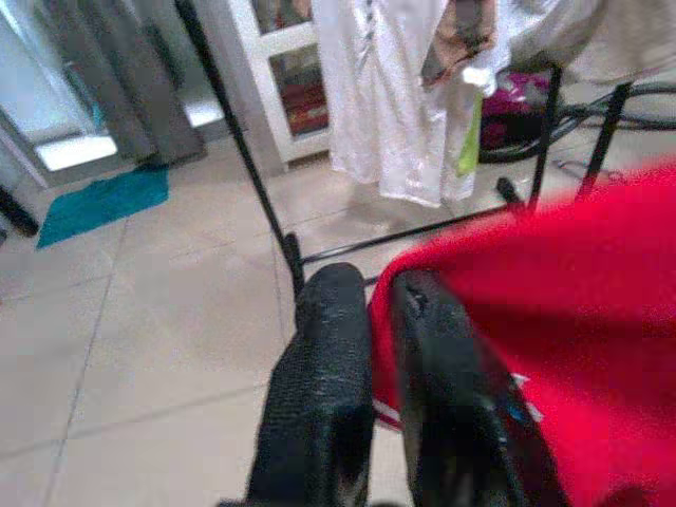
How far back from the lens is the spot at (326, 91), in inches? 34.5
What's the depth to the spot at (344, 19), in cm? 75.4
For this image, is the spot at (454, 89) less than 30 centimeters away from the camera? No
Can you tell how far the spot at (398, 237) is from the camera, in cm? 116.1
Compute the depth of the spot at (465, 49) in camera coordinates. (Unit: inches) 25.5
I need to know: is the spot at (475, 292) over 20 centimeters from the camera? No
